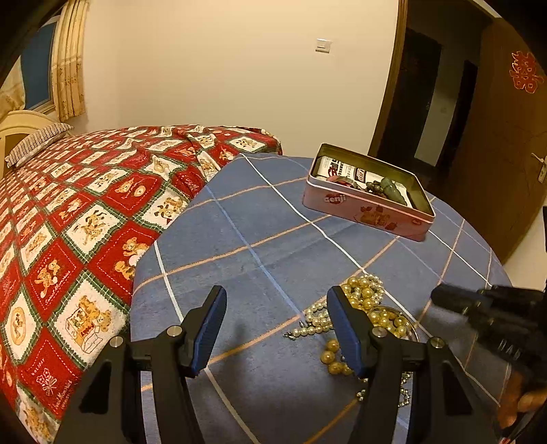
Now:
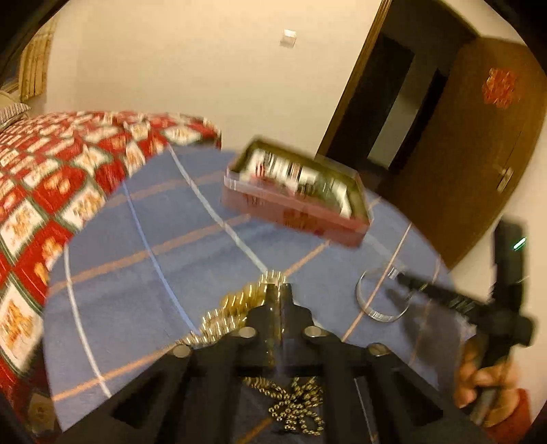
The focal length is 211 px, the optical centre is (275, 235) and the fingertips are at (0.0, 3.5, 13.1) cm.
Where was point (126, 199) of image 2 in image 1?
[213, 200]
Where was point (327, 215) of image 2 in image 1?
[398, 211]
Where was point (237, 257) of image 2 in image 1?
[328, 249]
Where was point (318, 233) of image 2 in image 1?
[390, 227]
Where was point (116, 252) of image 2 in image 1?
[213, 247]
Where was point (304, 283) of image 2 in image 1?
[385, 271]
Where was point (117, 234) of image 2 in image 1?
[211, 231]
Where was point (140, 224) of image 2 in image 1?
[232, 222]
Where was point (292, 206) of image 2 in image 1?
[369, 204]
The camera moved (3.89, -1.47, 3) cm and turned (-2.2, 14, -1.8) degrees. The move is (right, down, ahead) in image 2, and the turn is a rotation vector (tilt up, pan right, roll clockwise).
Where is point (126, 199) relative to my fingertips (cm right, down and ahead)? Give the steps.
Same point in image 1: (213, 200)
Lens distortion: too large to triangulate
Depth ≈ 20.6 cm
Right of the camera ≈ -18.1 cm
Down from the camera ≈ -4.4 cm
From the fingertips = (right, down, depth) - fingertips = (-18.1, -4.4, 20.6) - (0.0, 3.5, 13.1) = (-18.1, -7.9, 7.5) cm
If I closed now, would that point be between the fingertips? no
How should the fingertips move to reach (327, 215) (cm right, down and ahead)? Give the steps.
Same point in image 1: (398, 211)
Lens distortion: too large to triangulate
Depth ≈ 24.9 cm
Right of the camera = (x - centre x) * depth / focal length = (327 - 275) * 24.9 / 211 = 6.1 cm
Down from the camera = (y - centre y) * depth / focal length = (215 - 235) * 24.9 / 211 = -2.4 cm
From the fingertips = (right, down, depth) - fingertips = (6.1, -2.4, 24.9) - (0.0, 3.5, 13.1) = (6.1, -5.9, 11.8) cm
If I closed now, would that point be between the fingertips? no
